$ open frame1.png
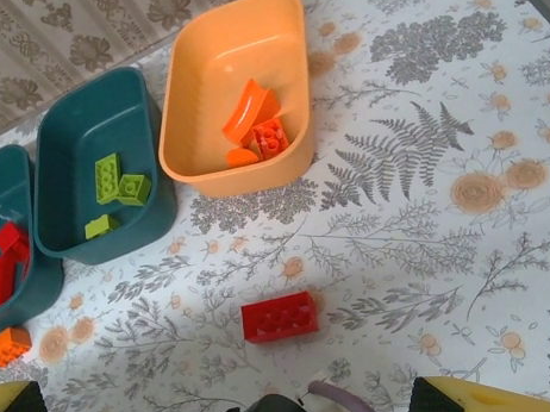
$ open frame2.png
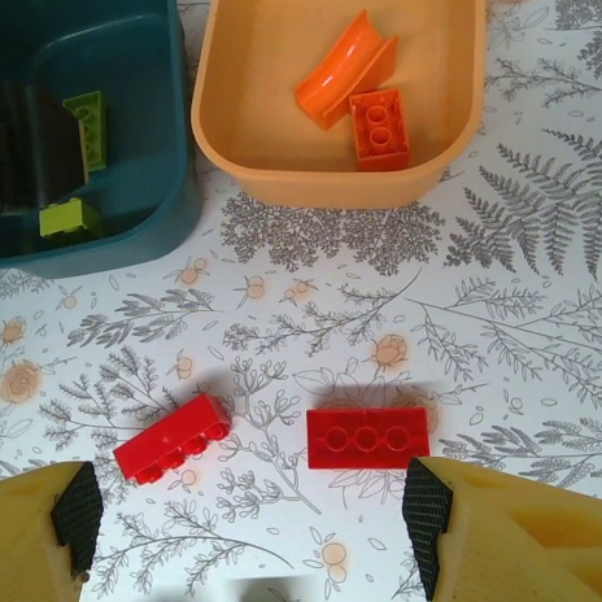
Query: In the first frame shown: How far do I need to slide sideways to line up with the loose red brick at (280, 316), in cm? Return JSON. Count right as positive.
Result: {"right_cm": 5.2}
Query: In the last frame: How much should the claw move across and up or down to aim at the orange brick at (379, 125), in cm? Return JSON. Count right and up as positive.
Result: {"right_cm": 8.5, "up_cm": 3.1}
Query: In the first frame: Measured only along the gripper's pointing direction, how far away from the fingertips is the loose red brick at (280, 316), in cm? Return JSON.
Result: {"result_cm": 27.1}
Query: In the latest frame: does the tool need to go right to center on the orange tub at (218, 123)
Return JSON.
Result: {"result": false}
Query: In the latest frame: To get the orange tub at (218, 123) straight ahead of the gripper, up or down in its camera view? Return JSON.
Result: {"result": "up"}
